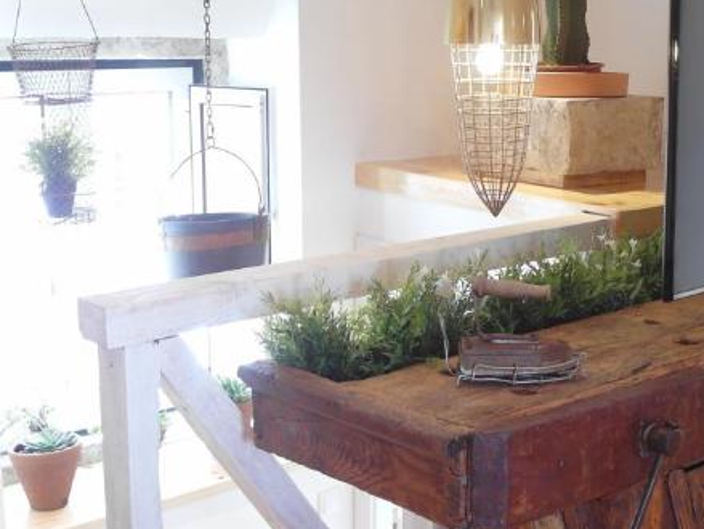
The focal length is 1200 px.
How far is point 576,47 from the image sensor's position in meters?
3.30

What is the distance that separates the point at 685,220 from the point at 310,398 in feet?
2.41

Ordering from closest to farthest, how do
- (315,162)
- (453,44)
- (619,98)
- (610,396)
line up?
1. (610,396)
2. (453,44)
3. (619,98)
4. (315,162)

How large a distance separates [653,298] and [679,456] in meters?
0.54

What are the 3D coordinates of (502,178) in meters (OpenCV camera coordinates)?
(0.30, -0.17, 2.33)

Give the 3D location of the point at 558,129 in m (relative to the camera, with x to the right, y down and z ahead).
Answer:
(0.57, -0.37, 3.24)

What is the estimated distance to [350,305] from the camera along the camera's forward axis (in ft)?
7.21

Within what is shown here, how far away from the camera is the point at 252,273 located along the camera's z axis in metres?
2.11

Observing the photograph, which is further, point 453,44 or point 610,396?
point 453,44

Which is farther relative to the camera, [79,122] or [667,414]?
[79,122]

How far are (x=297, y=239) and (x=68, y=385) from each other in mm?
871

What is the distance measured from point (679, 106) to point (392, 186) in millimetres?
1946

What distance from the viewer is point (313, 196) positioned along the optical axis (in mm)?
4011

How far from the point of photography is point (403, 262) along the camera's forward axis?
7.62 ft

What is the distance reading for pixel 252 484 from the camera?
7.00 feet

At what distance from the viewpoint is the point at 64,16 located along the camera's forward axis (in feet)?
12.0

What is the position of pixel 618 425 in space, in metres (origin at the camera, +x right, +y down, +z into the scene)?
(0.40, 0.24, 1.74)

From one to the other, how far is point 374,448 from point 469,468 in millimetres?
192

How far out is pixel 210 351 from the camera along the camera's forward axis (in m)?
4.23

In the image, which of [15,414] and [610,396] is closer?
[610,396]

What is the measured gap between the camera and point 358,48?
4.02 meters

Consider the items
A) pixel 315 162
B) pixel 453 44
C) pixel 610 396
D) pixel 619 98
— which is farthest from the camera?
pixel 315 162

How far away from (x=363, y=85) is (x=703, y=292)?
2.05 m
